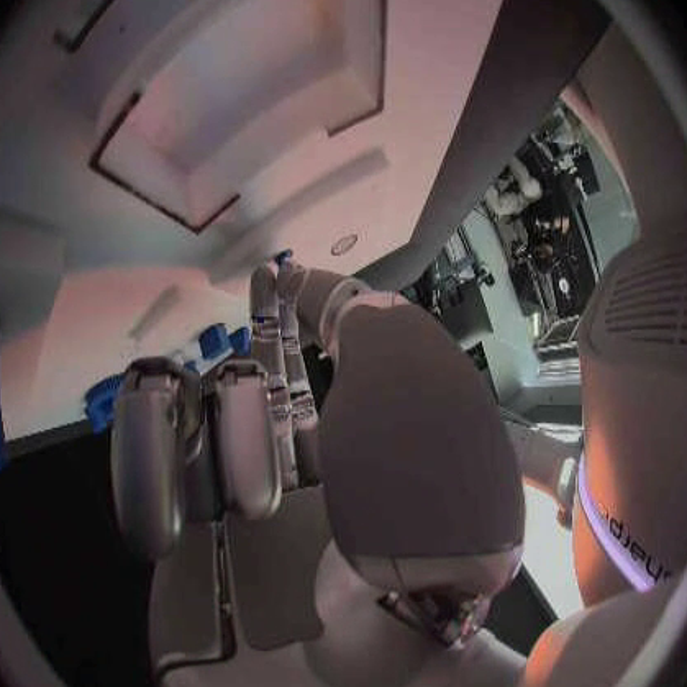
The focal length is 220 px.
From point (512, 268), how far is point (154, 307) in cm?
333.4

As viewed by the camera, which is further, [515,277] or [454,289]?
[515,277]

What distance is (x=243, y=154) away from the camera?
0.05 m

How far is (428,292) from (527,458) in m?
0.46

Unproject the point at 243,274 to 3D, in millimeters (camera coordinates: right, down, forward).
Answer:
(-60, -34, 123)

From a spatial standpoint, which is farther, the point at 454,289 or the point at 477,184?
the point at 454,289

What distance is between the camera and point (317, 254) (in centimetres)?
15.2

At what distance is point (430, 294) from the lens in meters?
0.66

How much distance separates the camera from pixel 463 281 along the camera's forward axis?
4.650ft

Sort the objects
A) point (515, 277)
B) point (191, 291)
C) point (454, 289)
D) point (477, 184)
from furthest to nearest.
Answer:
1. point (515, 277)
2. point (454, 289)
3. point (477, 184)
4. point (191, 291)

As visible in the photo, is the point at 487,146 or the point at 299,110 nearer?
the point at 299,110

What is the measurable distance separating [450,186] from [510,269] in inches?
124.02

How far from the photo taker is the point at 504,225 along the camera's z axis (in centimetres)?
219.4

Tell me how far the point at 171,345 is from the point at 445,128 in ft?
0.71

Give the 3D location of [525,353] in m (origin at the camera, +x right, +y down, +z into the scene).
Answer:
(2.549, 0.082, 2.484)

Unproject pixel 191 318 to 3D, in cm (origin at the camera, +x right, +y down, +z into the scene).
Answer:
(-10.4, -1.4, 12.9)

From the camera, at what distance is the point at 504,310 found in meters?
2.50

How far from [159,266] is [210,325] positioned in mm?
79

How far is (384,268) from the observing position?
30.4 centimetres

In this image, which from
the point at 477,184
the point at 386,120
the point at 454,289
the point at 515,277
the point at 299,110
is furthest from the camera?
the point at 515,277

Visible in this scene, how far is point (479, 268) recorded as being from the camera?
136.6 centimetres

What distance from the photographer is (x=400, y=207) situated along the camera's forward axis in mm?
160

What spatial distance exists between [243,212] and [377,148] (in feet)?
0.22
